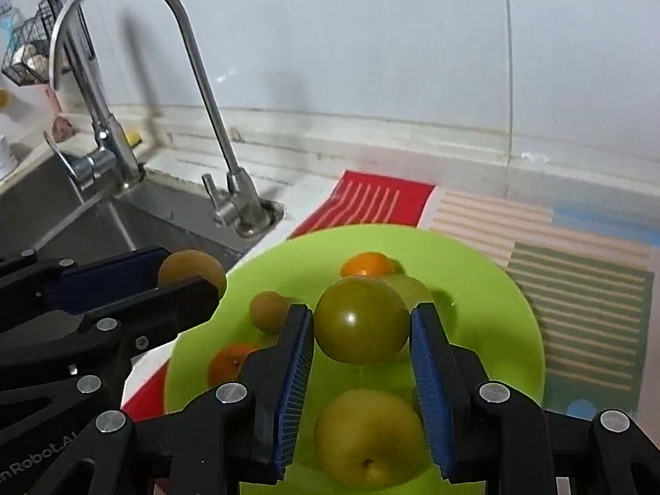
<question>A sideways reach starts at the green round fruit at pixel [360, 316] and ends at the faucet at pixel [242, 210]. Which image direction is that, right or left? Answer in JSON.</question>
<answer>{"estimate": "left"}</answer>
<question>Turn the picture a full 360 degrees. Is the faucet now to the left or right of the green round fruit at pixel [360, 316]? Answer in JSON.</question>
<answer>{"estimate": "left"}</answer>
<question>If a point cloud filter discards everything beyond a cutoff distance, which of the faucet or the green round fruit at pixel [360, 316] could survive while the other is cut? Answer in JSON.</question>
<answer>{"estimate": "the green round fruit"}</answer>
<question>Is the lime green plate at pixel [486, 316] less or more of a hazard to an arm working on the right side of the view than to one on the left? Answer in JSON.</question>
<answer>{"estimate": "more"}</answer>
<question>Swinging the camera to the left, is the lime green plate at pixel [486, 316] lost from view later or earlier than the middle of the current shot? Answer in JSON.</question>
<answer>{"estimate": "earlier"}</answer>
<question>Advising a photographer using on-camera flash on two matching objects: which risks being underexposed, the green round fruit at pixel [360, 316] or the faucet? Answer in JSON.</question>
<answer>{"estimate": "the faucet"}</answer>
